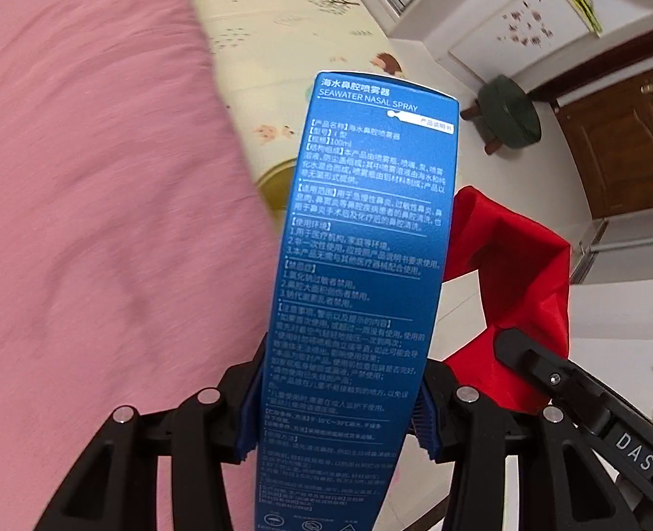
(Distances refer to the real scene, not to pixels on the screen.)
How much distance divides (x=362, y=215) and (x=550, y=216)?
180.0 centimetres

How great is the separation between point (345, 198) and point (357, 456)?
7.5 centimetres

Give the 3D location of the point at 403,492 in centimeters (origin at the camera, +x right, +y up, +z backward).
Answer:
(27.9, -85.1, -87.0)

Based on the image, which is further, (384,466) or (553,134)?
(553,134)

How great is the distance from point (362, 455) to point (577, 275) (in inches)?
67.21

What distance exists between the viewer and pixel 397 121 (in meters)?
0.074

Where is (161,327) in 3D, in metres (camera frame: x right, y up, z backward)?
(-0.124, -0.046, -0.198)

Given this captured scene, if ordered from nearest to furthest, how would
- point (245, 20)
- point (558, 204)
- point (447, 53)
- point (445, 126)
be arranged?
point (445, 126), point (245, 20), point (447, 53), point (558, 204)

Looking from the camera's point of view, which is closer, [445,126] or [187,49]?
[445,126]

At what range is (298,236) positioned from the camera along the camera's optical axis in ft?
0.251

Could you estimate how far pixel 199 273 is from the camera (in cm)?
21.5

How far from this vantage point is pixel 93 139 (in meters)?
0.185

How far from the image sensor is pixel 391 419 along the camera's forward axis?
0.078 m

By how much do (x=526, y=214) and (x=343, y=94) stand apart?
152.7 cm

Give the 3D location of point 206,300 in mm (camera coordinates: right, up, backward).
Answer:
(-90, -26, -214)

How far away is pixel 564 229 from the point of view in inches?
55.30

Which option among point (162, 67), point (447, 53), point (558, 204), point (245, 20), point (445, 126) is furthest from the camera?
point (558, 204)

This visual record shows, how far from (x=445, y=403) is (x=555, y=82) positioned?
2.372 metres

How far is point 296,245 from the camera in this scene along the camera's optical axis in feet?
0.251

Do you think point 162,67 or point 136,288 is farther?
point 162,67

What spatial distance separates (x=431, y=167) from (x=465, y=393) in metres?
0.064

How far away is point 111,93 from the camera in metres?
0.192

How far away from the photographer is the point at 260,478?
79 mm
